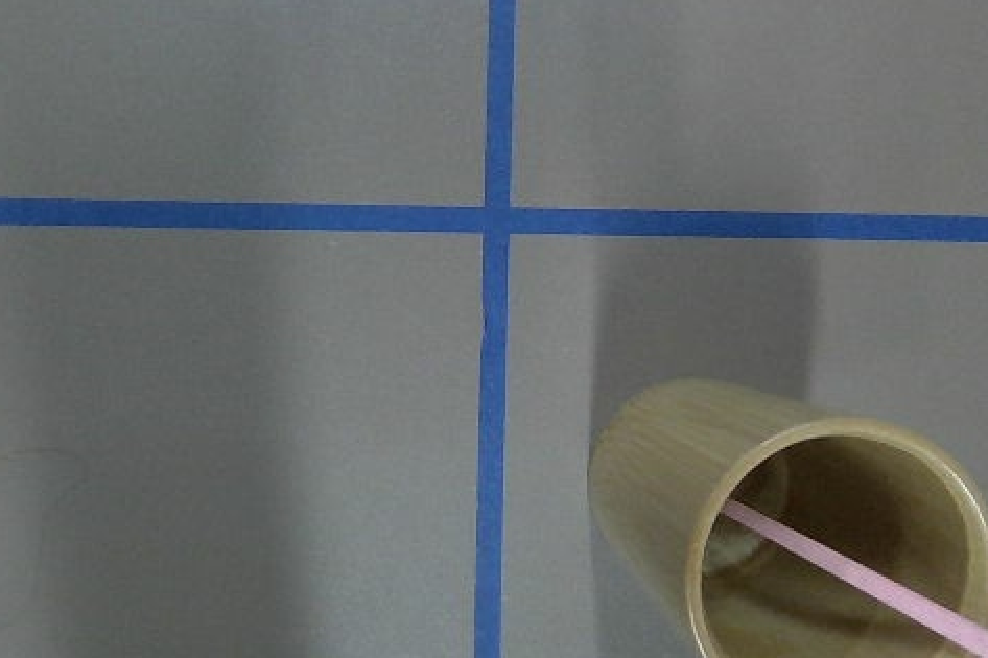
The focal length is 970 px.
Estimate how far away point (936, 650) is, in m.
0.247
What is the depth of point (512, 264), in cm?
36.3
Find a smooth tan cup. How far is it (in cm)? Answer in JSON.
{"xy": [807, 652], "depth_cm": 28.0}
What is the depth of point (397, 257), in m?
0.361
